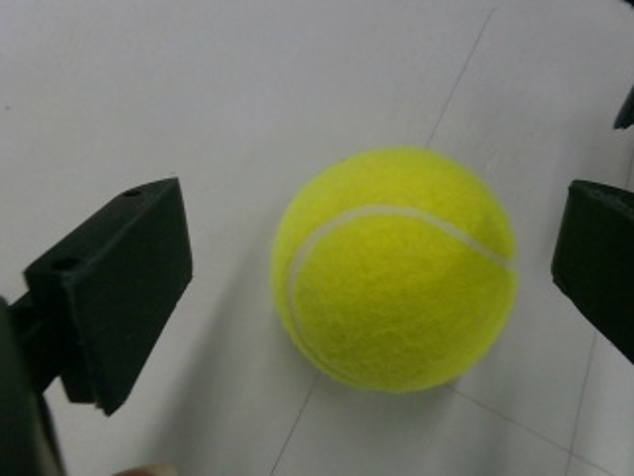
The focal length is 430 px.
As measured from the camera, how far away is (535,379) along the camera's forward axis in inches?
6.07

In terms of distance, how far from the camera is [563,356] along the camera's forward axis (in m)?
0.159

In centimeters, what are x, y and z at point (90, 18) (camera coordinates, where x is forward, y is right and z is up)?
(17.5, -8.9, 8.7)

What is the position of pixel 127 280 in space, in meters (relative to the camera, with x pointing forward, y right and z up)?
(0.077, -0.033, -0.007)

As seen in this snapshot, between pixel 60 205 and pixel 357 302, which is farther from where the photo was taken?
pixel 60 205

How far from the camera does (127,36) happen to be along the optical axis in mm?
175

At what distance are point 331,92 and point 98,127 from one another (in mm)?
92

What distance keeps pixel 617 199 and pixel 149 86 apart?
0.525 feet

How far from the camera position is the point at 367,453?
136 millimetres

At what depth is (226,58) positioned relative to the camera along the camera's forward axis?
181 mm

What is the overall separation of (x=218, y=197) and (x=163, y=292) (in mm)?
73

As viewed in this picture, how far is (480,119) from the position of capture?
194 millimetres

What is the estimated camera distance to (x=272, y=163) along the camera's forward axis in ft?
0.547

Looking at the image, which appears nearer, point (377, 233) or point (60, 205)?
point (377, 233)

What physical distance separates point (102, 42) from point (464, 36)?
0.542 feet

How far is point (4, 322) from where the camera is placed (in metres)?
0.064

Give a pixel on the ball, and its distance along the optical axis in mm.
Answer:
(395,268), 92 mm

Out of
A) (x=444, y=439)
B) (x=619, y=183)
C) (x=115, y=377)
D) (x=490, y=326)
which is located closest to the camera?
(x=115, y=377)
